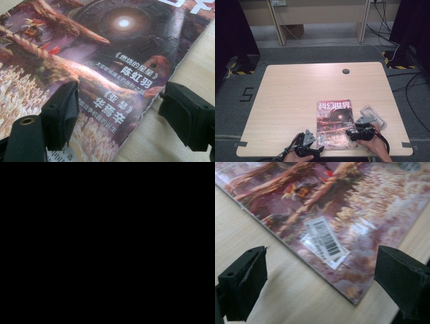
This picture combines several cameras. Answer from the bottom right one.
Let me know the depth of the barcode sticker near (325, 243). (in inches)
4.6 in
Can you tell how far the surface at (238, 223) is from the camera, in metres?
0.126 m
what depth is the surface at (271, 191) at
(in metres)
0.138 m
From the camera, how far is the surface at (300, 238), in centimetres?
11.7 cm
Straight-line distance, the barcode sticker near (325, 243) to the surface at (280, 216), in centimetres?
4.6 cm
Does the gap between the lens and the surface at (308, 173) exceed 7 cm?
yes
